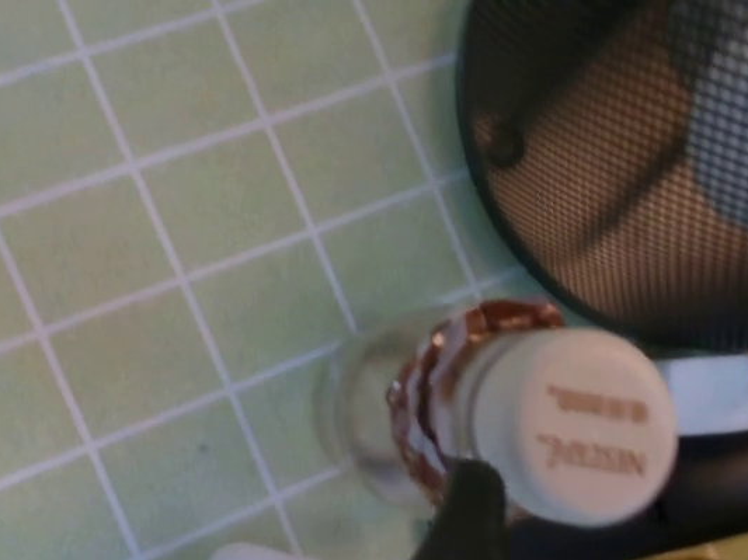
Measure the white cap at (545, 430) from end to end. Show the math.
True size ≈ 3.3 cm
Edges: (474, 438), (675, 418)
Size in pixels = √((675 − 474)² + (438 − 418)²) = 202 px
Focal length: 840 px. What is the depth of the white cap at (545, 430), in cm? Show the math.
Distance = focal length × true size ÷ size in pixels = 840 × 3.3 ÷ 202 = 13.7 cm
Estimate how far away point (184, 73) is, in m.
0.292
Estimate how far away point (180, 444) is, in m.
0.284
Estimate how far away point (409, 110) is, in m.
0.308
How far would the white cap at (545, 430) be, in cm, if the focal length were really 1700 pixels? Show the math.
Distance = focal length × true size ÷ size in pixels = 1700 × 3.3 ÷ 202 = 27.8 cm
